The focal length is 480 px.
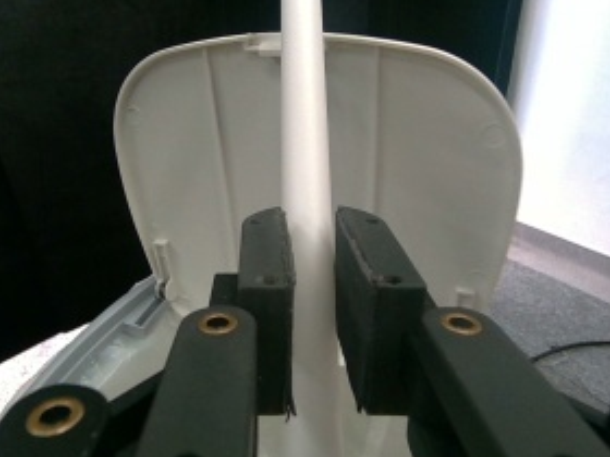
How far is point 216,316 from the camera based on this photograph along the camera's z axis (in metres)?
0.072

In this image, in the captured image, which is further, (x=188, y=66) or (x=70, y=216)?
(x=70, y=216)

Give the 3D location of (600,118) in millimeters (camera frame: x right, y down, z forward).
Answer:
(878, -330, 1472)

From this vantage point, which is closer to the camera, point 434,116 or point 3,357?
point 434,116

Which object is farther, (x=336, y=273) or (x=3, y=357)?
(x=3, y=357)

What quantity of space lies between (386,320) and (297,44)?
9.9 centimetres

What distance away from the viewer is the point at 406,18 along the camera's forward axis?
128.9 cm

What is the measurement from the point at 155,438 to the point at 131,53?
1.110 meters

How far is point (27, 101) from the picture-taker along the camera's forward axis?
0.921 meters

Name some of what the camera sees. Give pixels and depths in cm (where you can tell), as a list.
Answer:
- lid (417, 157): 17.6 cm
- white stick (306, 125)

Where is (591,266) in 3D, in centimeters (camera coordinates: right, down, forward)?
(94.8, 12.6, 164.5)

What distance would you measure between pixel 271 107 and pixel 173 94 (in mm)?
44

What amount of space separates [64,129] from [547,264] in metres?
1.569

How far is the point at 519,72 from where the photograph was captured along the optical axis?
1.609 metres

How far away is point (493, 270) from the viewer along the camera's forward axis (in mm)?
185

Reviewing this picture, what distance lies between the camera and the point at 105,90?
1008mm

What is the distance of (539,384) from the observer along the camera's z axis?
0.198 feet

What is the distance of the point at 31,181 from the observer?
0.985 meters
